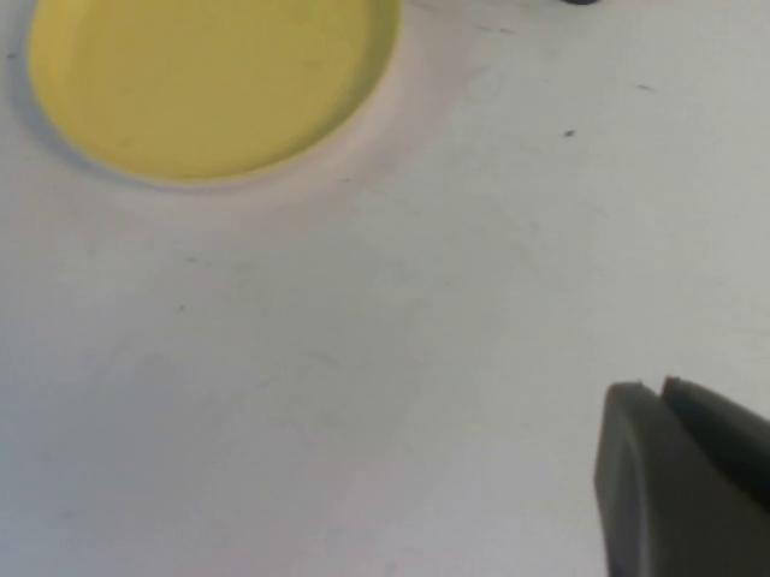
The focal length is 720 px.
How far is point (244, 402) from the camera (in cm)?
31.5
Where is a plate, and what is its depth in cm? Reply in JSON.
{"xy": [177, 90], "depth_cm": 38.0}
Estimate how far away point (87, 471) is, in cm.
30.6
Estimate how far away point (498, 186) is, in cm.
35.2
